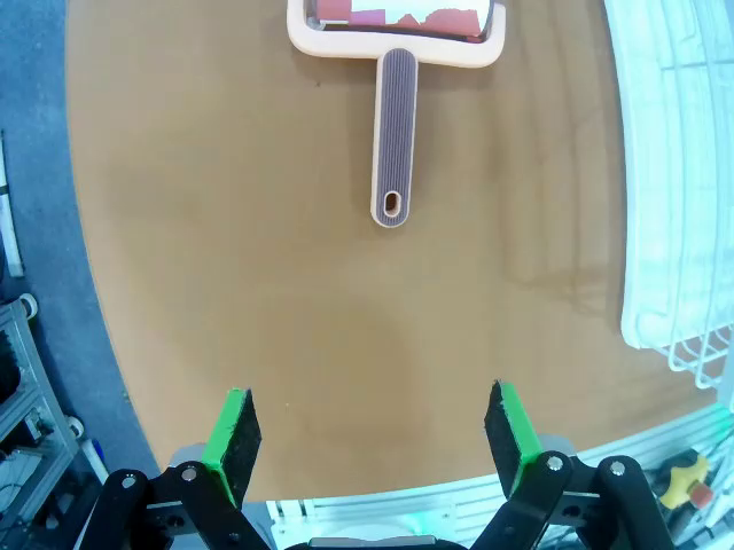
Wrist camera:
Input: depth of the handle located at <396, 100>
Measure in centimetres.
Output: Approximately 23.6 centimetres.
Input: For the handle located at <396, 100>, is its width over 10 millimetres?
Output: yes
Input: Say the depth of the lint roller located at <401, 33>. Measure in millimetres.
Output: That's 225 millimetres.
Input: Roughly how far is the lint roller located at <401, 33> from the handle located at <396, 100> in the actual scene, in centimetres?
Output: ~4.4 centimetres
